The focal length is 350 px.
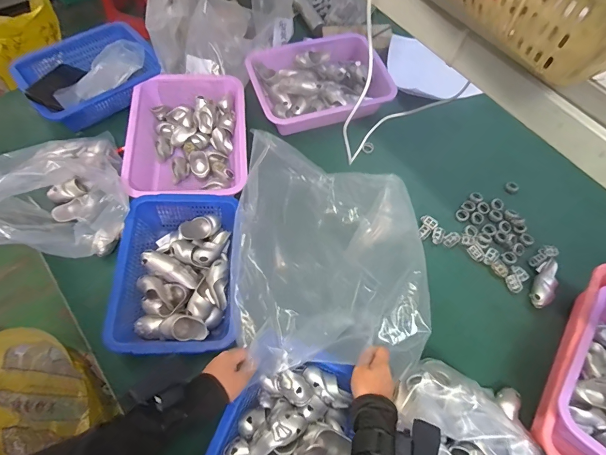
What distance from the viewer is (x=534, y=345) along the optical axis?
2.058 ft

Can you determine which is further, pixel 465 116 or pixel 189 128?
pixel 465 116

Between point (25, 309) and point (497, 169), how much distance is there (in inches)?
57.69

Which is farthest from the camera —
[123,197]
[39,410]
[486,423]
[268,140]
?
[39,410]

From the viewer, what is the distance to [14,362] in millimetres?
750

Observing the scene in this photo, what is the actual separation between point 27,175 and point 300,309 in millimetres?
441

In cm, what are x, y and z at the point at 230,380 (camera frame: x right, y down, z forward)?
(-9.4, 19.9, 45.9)

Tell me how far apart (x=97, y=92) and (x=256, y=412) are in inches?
25.94

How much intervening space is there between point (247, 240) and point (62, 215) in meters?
0.359

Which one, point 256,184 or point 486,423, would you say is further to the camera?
point 256,184

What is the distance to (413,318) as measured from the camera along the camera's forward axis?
1.765ft

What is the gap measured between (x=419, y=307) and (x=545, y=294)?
282 millimetres

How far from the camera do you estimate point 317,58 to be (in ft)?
2.730

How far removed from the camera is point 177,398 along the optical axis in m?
0.387

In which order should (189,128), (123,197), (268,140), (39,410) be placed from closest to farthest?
(123,197), (268,140), (189,128), (39,410)

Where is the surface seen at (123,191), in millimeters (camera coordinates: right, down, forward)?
(-307, -61, 603)

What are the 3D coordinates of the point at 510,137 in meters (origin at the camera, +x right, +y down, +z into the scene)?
(0.529, -0.230, 0.902)

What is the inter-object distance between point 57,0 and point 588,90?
2.280 meters

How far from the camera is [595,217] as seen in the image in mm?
826

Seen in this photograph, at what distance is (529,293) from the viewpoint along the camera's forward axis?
2.203ft

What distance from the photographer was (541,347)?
2.054ft

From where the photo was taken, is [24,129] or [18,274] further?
[18,274]

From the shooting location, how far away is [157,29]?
69.4 cm
